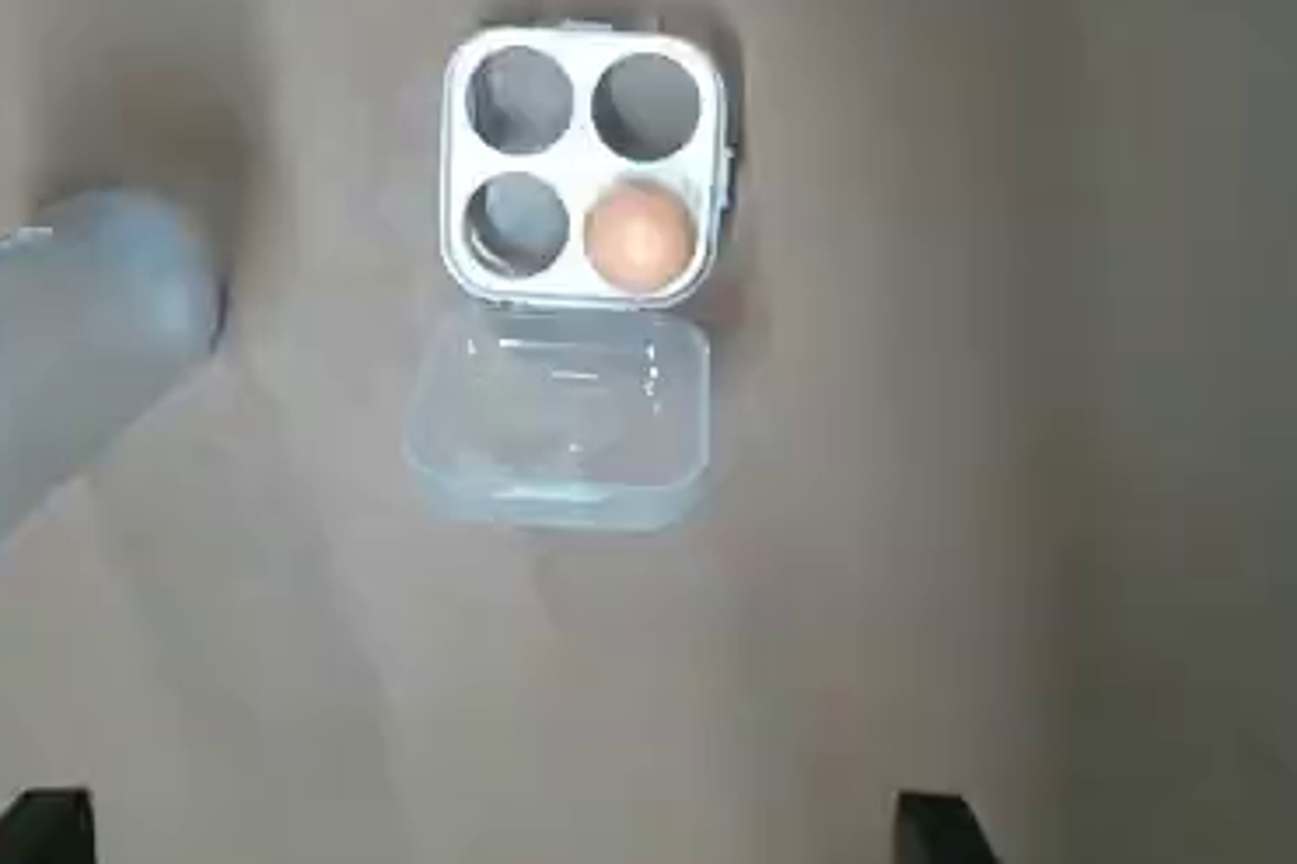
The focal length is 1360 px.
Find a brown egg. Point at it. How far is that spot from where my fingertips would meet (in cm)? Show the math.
Where the fingertips would meet: pixel (504, 813), depth ≈ 15.6 cm
Brown egg: pixel (634, 229), depth ≈ 49.7 cm
Forward = object depth − fingertip depth = 49.7 − 15.6 = 34.1 cm
Right of the fingertips ≈ 3.0 cm
Down from the fingertips ≈ -10.3 cm
Distance = √(forward² + right² + down²) = √(34.1² + 3.0² + (-10.3)²) = 35.7 cm
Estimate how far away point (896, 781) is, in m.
0.60
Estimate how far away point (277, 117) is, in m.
0.54
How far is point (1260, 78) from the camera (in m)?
0.51
